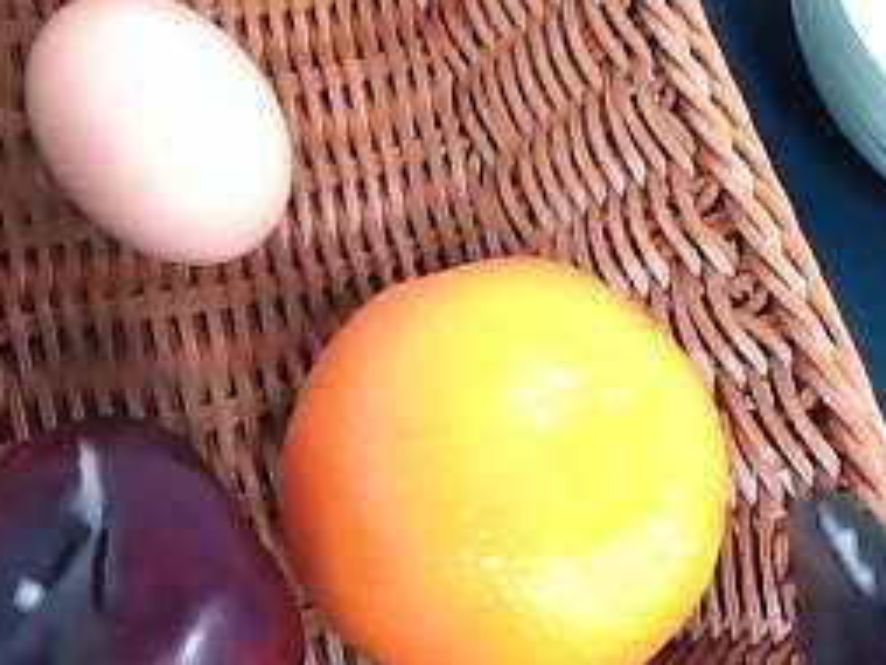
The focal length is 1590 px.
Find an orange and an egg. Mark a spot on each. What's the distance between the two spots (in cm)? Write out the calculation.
Orange: pixel (506, 446), depth ≈ 25.8 cm
Egg: pixel (155, 120), depth ≈ 28.8 cm
Offset in the image plane ≈ 8.3 cm
Depth offset = 28.8 - 25.8 = 3.0 cm
Total distance = √(offset in the image plane² + depth offset²) = √(8.3² + 3.0²) = 8.8 cm
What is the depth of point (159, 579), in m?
0.23
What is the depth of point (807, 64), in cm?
40.3
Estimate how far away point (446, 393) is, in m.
0.26
